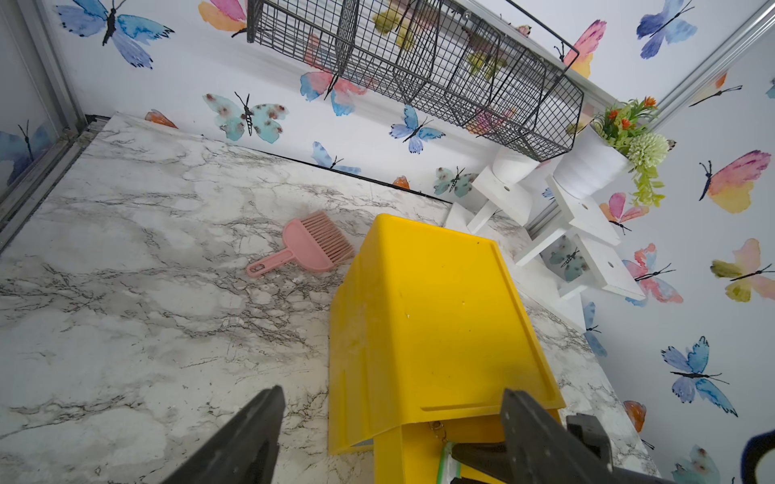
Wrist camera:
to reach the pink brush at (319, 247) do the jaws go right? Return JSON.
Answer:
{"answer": false}
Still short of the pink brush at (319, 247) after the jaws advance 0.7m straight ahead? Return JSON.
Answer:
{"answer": false}
